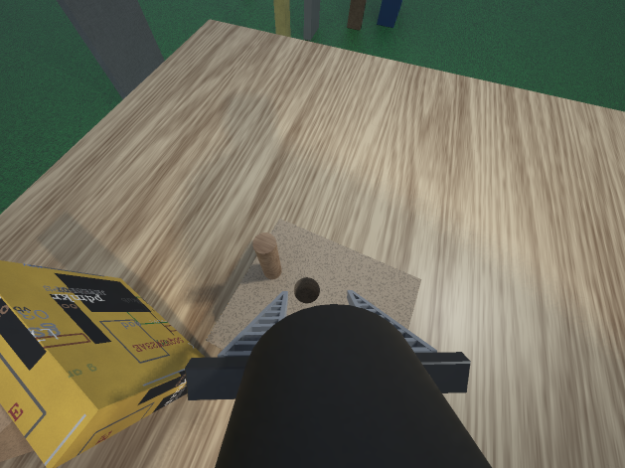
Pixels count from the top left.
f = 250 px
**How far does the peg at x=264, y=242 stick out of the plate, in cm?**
6.6

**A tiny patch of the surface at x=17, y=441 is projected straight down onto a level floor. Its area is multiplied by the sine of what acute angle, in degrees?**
0

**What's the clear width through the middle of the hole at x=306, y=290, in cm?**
2.5

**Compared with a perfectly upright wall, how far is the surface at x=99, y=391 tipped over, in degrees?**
12

